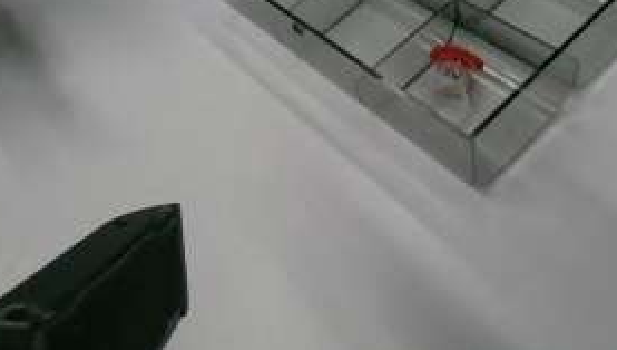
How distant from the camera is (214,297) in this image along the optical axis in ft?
0.654

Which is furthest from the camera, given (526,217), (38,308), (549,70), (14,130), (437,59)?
(14,130)

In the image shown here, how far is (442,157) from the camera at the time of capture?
18.5 centimetres

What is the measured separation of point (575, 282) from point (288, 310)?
0.344 ft

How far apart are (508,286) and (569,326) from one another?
2.3 cm

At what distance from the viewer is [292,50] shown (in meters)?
0.251

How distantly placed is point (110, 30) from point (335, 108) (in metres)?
0.168

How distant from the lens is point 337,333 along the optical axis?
0.176 m

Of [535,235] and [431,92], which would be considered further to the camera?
[431,92]

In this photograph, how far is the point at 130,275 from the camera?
0.073m

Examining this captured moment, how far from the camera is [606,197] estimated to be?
0.549 feet

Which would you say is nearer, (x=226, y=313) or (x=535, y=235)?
(x=535, y=235)

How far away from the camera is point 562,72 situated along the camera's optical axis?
0.534ft

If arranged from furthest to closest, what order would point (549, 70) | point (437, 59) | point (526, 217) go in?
point (437, 59), point (526, 217), point (549, 70)

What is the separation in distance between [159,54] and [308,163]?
0.414 feet

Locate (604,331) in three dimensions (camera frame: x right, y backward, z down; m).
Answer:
(0.096, -0.146, 0.051)

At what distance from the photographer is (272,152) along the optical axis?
0.743 ft

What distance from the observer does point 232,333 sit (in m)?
0.190

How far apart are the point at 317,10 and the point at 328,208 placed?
0.346 feet

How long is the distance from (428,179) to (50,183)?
192mm

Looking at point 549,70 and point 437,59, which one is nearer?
point 549,70

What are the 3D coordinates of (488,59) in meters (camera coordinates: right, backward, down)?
(0.082, -0.211, -0.052)

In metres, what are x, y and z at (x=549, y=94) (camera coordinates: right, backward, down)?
(0.088, -0.169, -0.030)
